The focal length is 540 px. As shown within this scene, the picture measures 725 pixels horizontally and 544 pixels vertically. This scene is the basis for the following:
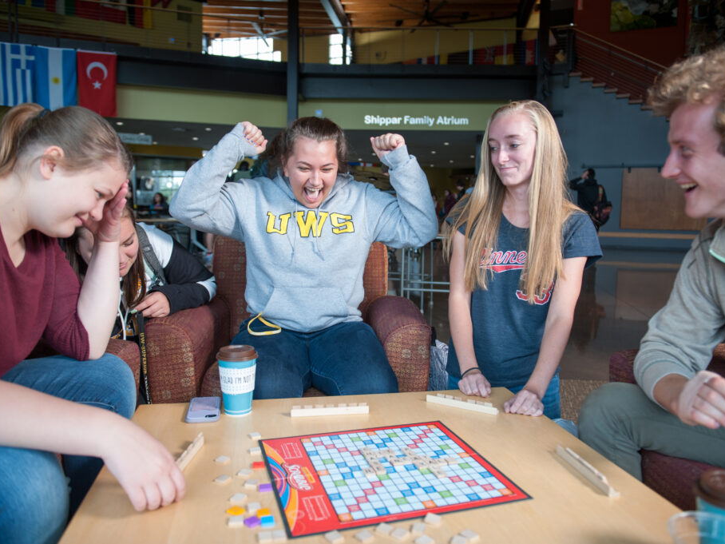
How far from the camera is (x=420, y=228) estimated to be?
6.80 feet

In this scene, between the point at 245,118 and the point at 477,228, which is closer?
the point at 477,228

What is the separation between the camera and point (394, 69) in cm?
1049

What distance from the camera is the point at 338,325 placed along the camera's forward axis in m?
2.00

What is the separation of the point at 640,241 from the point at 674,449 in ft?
39.3

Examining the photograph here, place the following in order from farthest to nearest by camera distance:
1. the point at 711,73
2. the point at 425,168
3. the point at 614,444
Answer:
1. the point at 425,168
2. the point at 614,444
3. the point at 711,73

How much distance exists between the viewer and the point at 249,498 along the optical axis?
0.90 metres

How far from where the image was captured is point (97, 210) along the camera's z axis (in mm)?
1119

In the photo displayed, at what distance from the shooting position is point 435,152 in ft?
49.8

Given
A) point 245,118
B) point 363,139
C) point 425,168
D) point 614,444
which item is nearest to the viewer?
point 614,444

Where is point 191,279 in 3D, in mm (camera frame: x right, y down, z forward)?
(-709, 33, 2228)

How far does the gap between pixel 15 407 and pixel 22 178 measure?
461 millimetres

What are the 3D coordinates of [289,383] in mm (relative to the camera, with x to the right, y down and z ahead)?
(-224, 343, 1651)

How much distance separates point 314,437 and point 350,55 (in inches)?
430

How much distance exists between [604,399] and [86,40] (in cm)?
1056

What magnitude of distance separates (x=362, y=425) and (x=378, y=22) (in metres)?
14.4

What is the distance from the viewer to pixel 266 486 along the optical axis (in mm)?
934

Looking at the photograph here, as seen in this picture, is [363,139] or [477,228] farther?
[363,139]

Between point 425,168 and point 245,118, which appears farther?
point 425,168

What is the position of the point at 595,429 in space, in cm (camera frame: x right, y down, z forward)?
(57, 39, 133)

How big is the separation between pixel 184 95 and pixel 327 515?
10.6 meters

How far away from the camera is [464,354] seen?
68.3 inches

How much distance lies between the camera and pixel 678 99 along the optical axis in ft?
3.76
